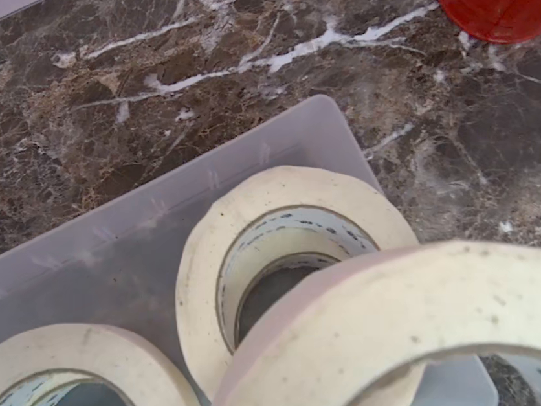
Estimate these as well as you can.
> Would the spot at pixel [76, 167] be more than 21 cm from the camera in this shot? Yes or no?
Yes
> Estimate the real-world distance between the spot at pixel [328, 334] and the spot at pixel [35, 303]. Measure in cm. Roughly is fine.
Estimated: 23 cm.
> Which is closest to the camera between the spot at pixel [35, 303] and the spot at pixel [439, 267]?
Closer: the spot at pixel [439, 267]
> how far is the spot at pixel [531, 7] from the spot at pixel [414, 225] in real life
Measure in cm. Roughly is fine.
Roughly 14 cm.
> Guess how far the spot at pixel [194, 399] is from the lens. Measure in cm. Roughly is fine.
I'd say 18 cm.
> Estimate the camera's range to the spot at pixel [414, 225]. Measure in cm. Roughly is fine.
Estimated at 28 cm.
